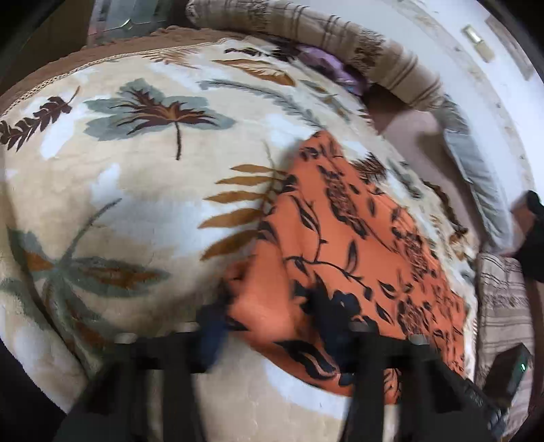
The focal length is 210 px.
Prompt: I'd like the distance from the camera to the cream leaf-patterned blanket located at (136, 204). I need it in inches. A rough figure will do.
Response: 5 inches

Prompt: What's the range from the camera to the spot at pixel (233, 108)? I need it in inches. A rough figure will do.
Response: 9 inches

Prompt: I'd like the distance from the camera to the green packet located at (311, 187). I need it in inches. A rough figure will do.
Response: can't see any green packet

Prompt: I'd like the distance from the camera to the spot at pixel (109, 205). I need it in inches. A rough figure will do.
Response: 4 inches

